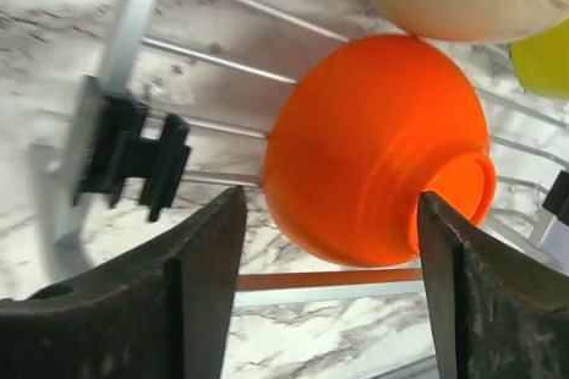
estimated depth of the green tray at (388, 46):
Not visible
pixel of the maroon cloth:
Can't see any maroon cloth
orange bowl pixel:
(367, 148)
